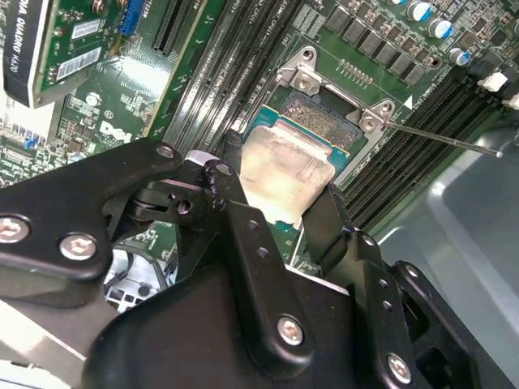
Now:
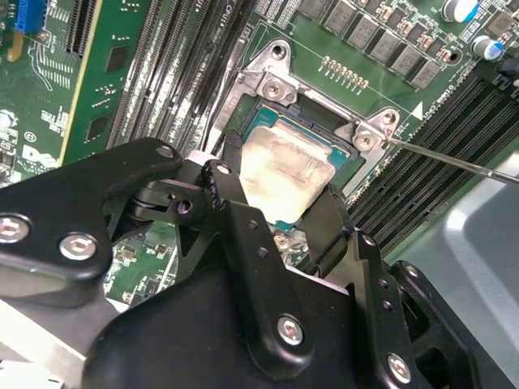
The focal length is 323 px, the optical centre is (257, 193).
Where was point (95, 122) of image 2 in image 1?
[171, 103]
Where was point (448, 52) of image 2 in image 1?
[431, 59]
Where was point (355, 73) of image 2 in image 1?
[363, 72]
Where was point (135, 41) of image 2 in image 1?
[205, 44]
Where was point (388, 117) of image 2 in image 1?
[386, 107]
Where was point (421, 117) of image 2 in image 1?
[411, 107]
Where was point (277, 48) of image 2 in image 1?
[307, 52]
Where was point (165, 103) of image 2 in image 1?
[220, 91]
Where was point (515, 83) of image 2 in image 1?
[478, 83]
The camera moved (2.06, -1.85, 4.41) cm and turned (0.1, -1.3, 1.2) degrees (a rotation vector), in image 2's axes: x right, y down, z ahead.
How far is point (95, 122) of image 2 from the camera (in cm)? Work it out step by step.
In image 1: (171, 103)
Lens distortion: small
Without the rotation = (171, 103) rotated by (-0.1, 1.3, -1.2) degrees = (177, 106)
Shift in x = 177 - 95 = 82 px
Pixels from centre = 177 - 257 = -80 px
Depth = (focal length * move right - pixels from centre * move ahead) / shift = (323 * 2.06 - (-80) * 4.41) / 82 = (665.38 - (-352.8)) / 82 = 1018.18 / 82 = 12.4 cm
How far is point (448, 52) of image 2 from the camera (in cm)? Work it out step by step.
In image 1: (431, 59)
Lens distortion: small
Without the rotation = (431, 59) rotated by (-0.1, 1.3, -1.2) degrees = (438, 54)
Shift in x = 438 - 448 = -10 px
Pixels from centre = 438 - 257 = 181 px
Depth = (focal length * move right - pixels from centre * move ahead) / shift = (323 * 2.06 - 181 * 4.41) / (-10) = (665.38 - 798.21) / (-10) = -132.83 / (-10) = 13.3 cm
